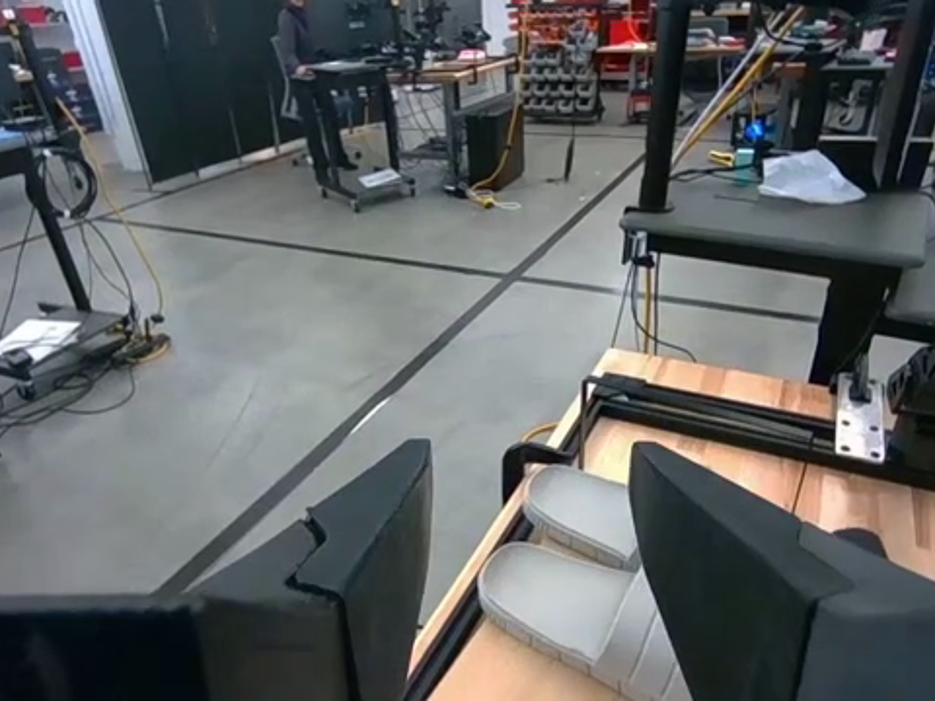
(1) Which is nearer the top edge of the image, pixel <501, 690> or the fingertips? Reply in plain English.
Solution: The fingertips are nearer the top of the image than pixel <501, 690>.
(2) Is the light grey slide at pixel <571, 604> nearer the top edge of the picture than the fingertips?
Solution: No.
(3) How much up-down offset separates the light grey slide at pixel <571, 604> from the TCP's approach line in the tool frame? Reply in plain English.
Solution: Move 30.5 cm down.
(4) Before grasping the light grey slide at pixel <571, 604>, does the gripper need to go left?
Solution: no
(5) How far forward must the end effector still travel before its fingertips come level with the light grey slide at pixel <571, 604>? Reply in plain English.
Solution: 31.2 cm from the fingertips.
